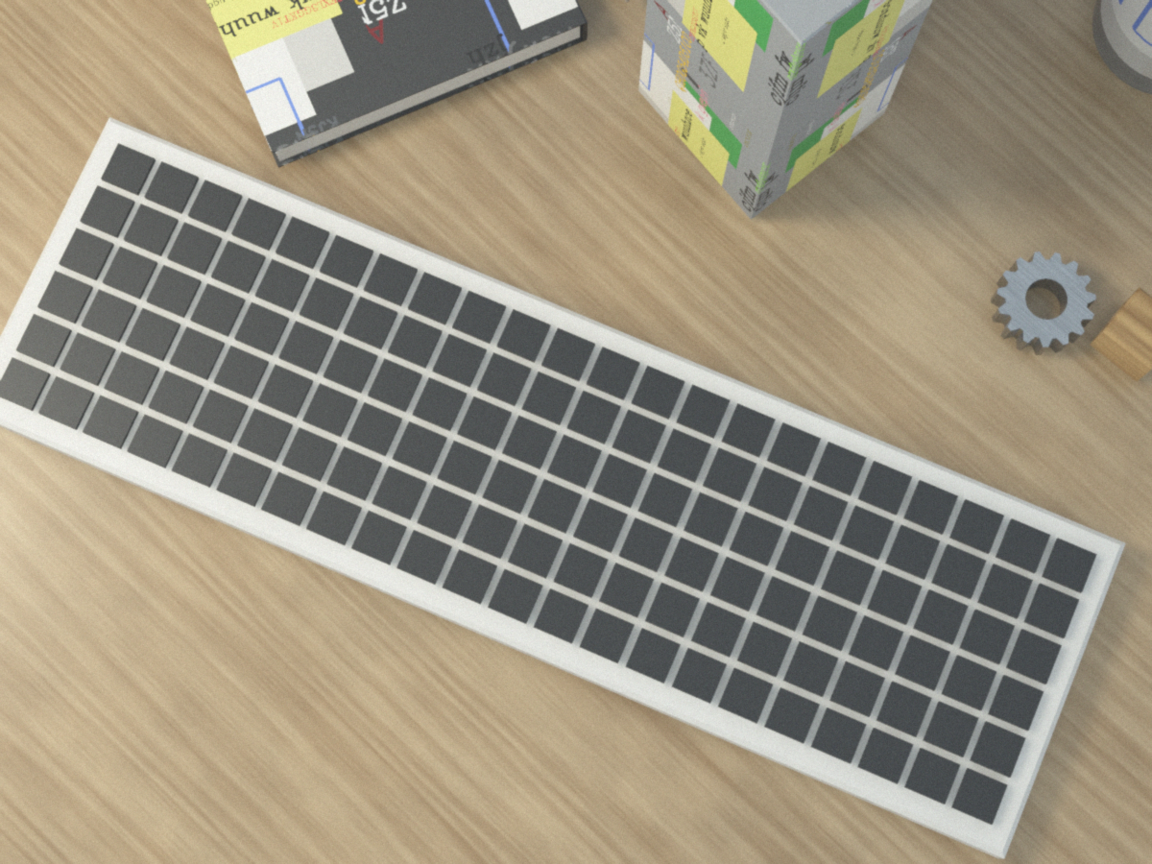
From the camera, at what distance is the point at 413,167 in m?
0.88

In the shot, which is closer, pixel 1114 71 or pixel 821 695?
pixel 821 695

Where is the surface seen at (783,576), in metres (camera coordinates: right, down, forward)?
(0.080, 0.055, 0.829)

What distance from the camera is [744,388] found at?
843mm

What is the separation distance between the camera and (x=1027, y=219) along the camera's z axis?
87.2cm

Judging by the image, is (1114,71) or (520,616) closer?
(520,616)

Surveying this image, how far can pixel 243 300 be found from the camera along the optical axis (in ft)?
2.78

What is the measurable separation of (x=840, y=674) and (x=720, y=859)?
0.08 metres

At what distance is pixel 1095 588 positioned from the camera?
0.83m

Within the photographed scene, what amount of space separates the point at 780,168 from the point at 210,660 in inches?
11.40

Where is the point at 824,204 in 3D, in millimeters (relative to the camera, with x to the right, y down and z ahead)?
(100, -92, 873)

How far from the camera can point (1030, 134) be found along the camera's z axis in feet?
2.88

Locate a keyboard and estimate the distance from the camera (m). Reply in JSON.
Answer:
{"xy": [556, 485], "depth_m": 0.833}

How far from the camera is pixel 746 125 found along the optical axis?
2.594 feet

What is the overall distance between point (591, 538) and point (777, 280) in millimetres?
131

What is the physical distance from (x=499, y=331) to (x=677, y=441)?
8.2cm

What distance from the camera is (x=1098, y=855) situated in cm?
82.3
